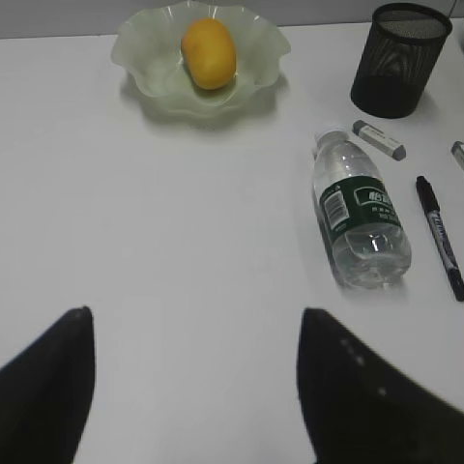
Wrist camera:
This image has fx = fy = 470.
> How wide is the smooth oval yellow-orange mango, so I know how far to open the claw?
approximately 0.060 metres
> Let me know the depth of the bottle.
approximately 0.377 metres
